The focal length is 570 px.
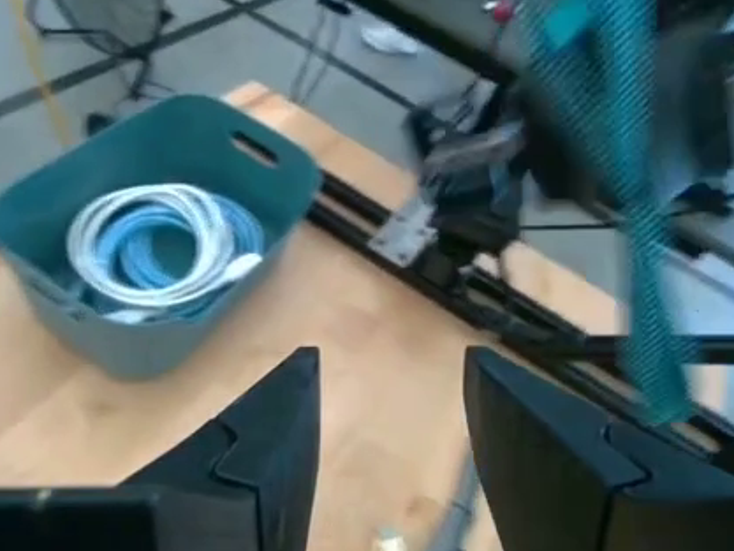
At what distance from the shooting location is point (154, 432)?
0.47m

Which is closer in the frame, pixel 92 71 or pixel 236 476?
pixel 236 476

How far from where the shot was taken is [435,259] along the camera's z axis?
2.151ft

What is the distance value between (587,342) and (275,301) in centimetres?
32.7

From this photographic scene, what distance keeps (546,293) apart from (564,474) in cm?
68.0

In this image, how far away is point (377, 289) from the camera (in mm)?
650

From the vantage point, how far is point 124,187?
1.841 feet

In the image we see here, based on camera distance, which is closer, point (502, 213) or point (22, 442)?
point (22, 442)

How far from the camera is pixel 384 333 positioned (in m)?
0.61

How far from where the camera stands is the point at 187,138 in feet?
1.99

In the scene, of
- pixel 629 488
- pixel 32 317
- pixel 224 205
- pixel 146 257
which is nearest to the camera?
pixel 629 488

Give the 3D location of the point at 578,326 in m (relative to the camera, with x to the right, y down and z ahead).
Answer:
(0.248, 0.060, 0.685)

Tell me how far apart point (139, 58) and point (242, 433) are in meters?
2.43

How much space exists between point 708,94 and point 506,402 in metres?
0.19

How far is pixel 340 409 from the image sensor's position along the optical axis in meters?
0.54

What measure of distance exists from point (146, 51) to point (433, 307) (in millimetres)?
1957

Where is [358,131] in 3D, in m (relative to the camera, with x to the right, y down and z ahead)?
(-0.039, -0.590, 2.319)

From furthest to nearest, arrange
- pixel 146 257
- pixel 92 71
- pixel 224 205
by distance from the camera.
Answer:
1. pixel 92 71
2. pixel 224 205
3. pixel 146 257

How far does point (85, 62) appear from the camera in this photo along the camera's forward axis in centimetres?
213.9

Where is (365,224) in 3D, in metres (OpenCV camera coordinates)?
(-0.003, -0.063, 0.698)

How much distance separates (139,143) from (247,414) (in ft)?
1.80

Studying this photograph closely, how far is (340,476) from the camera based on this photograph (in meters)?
0.50

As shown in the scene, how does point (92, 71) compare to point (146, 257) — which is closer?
point (146, 257)
